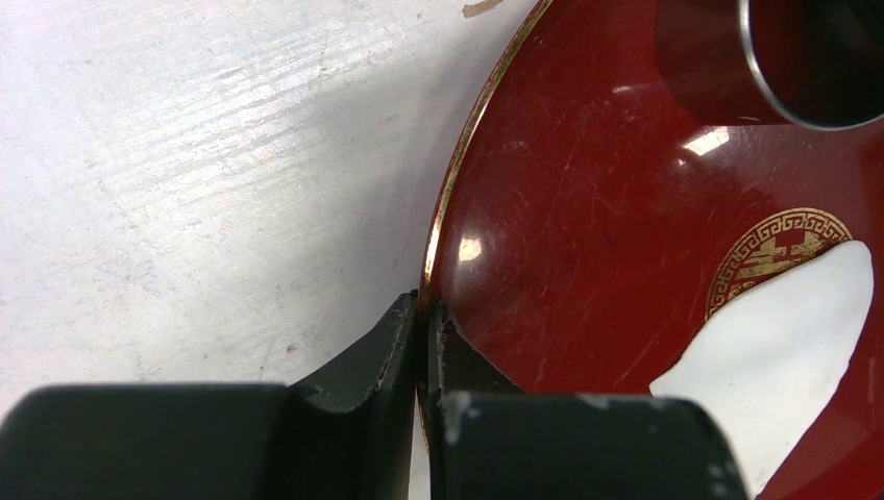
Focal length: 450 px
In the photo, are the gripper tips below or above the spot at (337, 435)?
The gripper tips appear above the spot at (337, 435) in the photo.
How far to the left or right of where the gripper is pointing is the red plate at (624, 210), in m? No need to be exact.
0.07 metres right, approximately.
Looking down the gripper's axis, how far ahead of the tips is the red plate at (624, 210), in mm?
Close to 32 millimetres.
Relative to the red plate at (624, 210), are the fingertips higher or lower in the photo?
The fingertips are lower in the photo.
